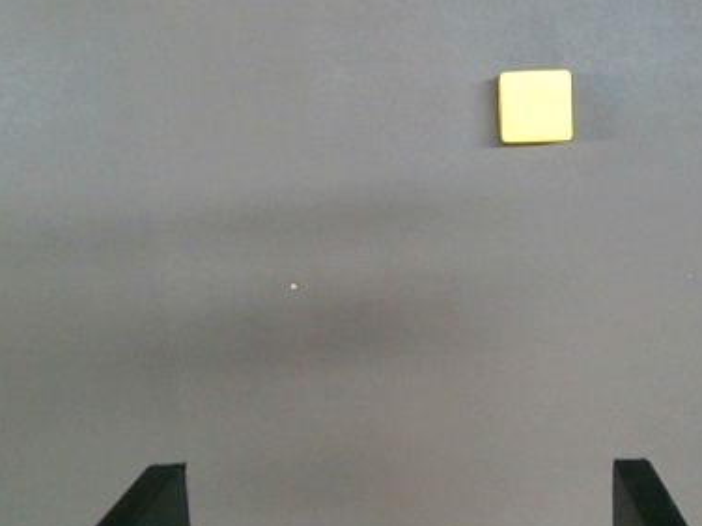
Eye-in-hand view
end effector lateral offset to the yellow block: Right 7.2 centimeters
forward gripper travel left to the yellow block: 35.2 centimeters
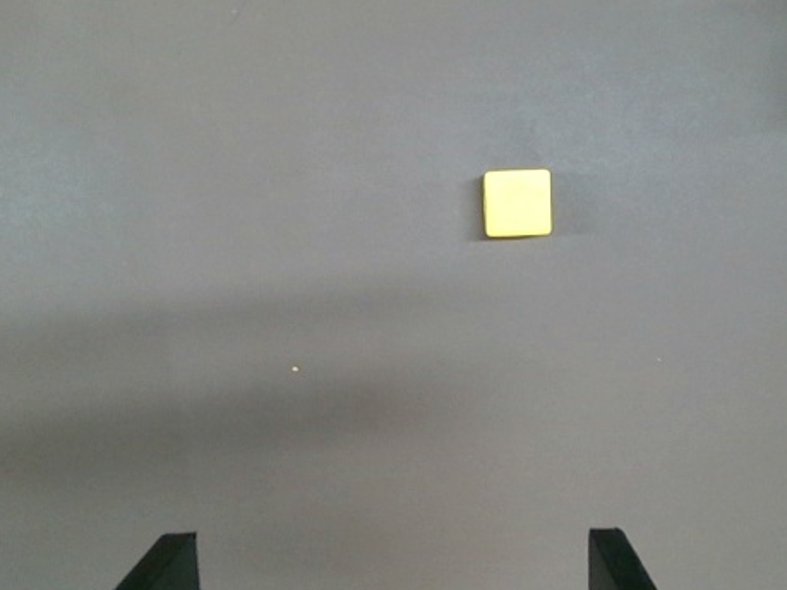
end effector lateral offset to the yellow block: Right 7.2 centimeters
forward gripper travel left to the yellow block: 35.2 centimeters
